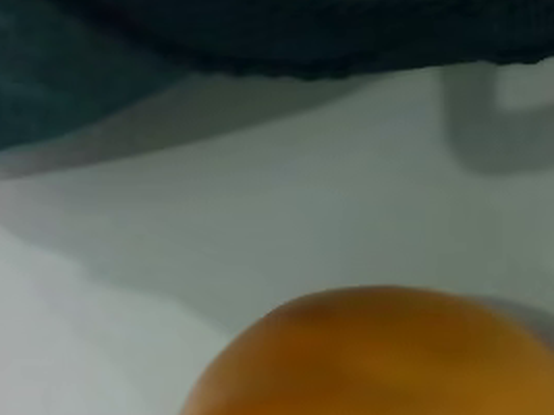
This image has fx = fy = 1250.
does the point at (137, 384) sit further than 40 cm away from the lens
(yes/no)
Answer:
No.
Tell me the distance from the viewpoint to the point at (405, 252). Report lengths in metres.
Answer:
0.229 m.
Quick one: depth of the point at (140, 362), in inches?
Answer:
9.6 in.
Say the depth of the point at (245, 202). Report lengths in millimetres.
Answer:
244 mm.
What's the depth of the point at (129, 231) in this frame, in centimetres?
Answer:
25.2 cm.
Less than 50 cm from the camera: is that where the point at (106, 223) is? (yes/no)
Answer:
Yes.
